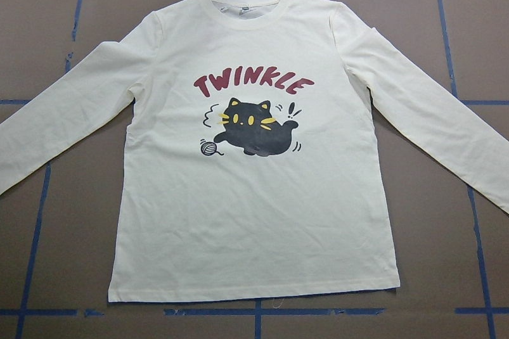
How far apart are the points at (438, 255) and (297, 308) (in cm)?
26.9
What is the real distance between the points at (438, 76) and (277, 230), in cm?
47.1
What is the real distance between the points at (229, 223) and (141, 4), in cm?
53.5
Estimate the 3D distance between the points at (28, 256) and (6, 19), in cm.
53.0
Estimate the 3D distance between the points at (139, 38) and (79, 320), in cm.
56.6
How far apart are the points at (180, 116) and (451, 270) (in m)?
0.582
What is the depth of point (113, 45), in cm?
91.5
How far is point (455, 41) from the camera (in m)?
0.953
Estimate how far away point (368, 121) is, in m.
0.886
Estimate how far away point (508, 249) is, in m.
0.800
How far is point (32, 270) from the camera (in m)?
0.780
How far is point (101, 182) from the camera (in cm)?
83.6
